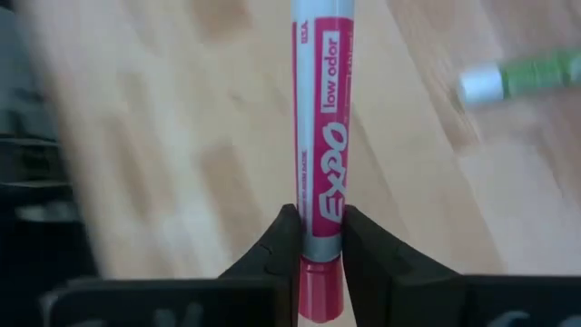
Along the camera's viewing axis, the point at (160, 147) is twenty-four centimetres out.
Looking through the camera, the point at (379, 24) is about seventeen centimetres away.
The point at (48, 89) sits twenty-nine centimetres from the camera.
The distance from the camera to the pink marker at (323, 136) is eight centimetres.
The estimated distance from the pink marker at (323, 136) to the point at (447, 193) is twelve centimetres.
Of the two, the point at (2, 183) and the point at (447, 193), the one nearest the camera is the point at (447, 193).
The straight-line distance between the point at (379, 24) and the point at (48, 89) is thirty-one centimetres.
